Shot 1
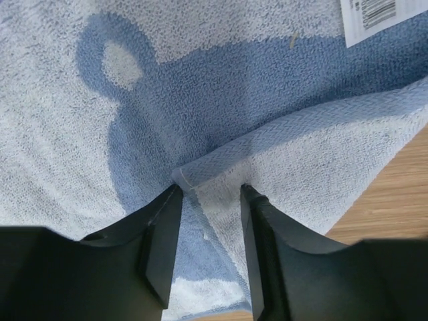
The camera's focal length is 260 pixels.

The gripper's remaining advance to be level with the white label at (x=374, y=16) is 3 centimeters.
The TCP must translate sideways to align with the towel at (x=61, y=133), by 7 centimeters left.
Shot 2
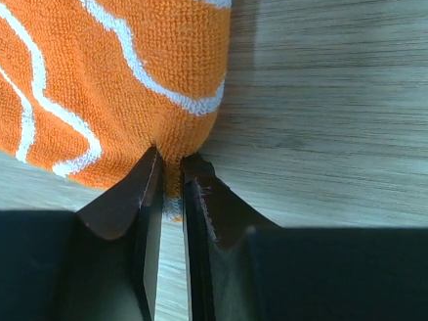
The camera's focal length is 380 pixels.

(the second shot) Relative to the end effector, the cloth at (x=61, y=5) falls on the left.
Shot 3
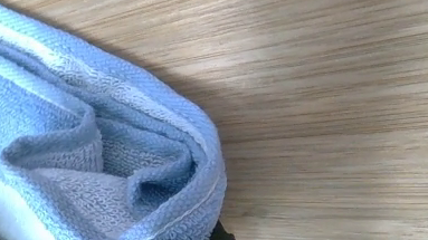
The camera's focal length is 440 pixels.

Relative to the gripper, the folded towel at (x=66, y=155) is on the left.
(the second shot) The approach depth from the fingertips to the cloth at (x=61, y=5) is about 3 centimeters.
